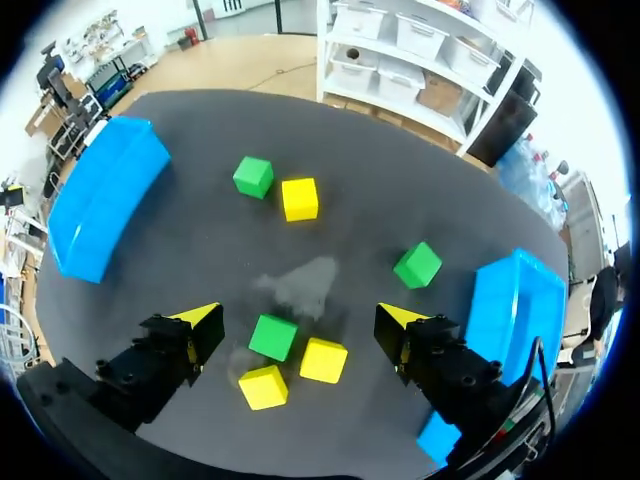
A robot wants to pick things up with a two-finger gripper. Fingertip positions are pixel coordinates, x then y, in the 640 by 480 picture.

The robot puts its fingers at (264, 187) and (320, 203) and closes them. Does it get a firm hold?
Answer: No

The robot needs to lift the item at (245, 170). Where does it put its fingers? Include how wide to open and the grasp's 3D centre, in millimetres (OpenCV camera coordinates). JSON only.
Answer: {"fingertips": [[233, 202], [271, 160]], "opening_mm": 65, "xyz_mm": [-58, -57, 218]}

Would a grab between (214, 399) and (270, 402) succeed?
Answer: No

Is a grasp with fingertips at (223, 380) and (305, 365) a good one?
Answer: No

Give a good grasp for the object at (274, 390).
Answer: [[236, 362], [297, 402]]

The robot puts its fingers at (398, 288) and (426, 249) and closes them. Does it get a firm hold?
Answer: Yes

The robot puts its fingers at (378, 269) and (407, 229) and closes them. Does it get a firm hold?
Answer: No

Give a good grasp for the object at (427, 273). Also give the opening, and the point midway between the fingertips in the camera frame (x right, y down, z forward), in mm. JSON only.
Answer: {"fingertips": [[387, 247], [437, 285]], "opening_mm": 68, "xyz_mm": [103, 33, 184]}

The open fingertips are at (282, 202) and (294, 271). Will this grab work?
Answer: No

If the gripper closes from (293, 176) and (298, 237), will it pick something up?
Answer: Yes

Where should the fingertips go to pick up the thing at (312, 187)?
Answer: [[274, 207], [326, 201]]

